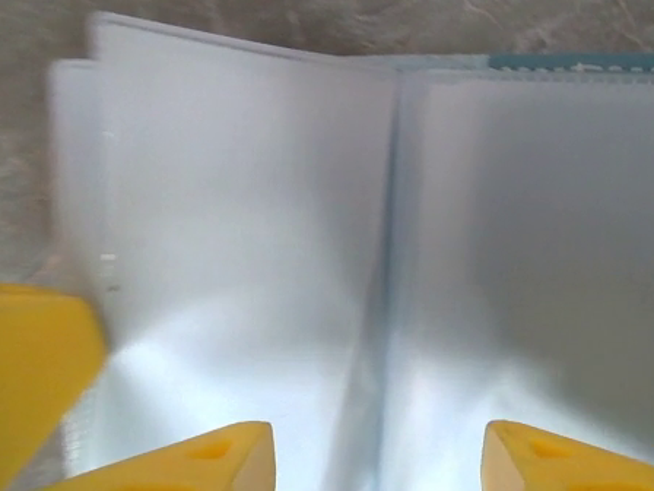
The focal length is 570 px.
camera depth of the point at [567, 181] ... 94 mm
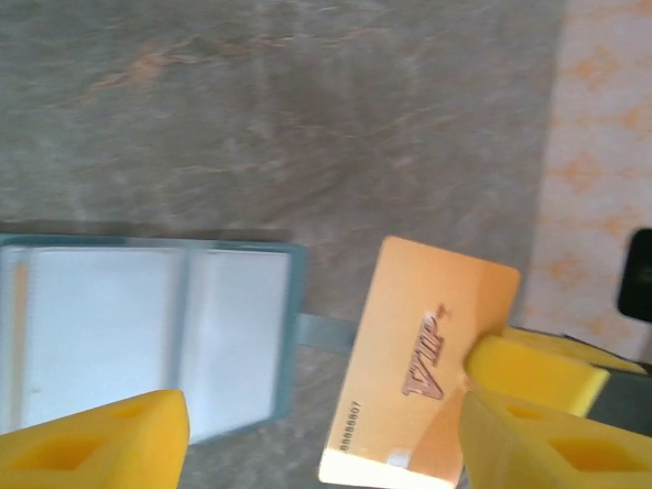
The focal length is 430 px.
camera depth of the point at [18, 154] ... 150 mm
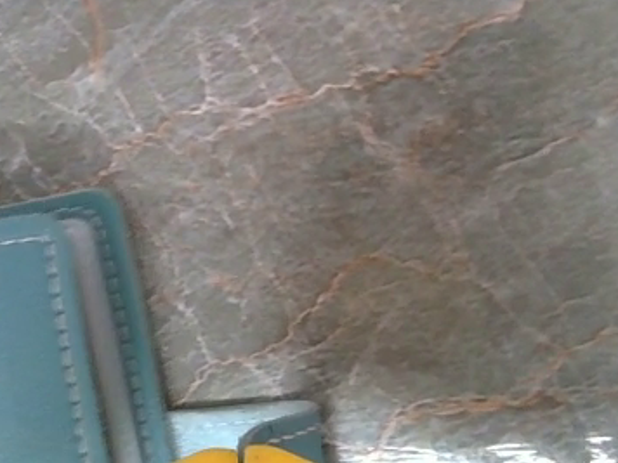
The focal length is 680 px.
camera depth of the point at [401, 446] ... 114 mm
